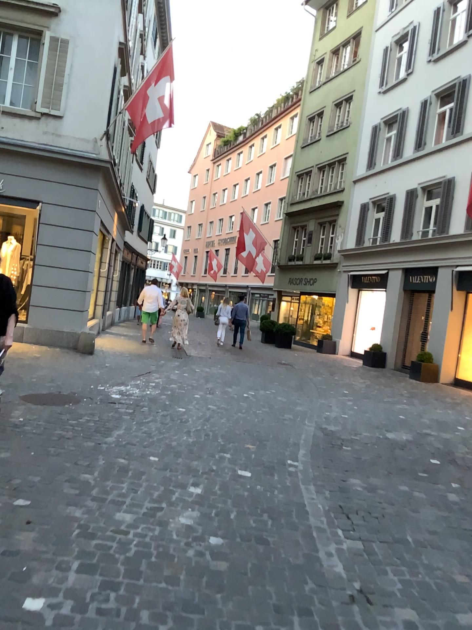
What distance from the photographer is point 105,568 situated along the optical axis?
247cm

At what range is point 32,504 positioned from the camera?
3029mm

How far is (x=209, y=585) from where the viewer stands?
2479 millimetres

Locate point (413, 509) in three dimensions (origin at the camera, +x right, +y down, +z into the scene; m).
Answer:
(1.35, 1.53, 3.97)

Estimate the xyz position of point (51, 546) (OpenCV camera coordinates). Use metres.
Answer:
(-0.91, 1.18, 2.58)

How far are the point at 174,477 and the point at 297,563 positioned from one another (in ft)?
4.26

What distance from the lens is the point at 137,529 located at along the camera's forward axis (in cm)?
293

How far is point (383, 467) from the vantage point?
16.4ft

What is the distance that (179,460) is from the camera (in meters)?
4.32

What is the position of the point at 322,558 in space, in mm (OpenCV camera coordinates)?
(494, 1423, 2965)

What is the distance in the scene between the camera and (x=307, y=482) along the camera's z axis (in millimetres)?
4297

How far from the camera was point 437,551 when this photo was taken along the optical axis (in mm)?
3266

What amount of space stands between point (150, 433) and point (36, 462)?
54.5 inches

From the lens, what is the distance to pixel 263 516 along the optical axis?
135 inches
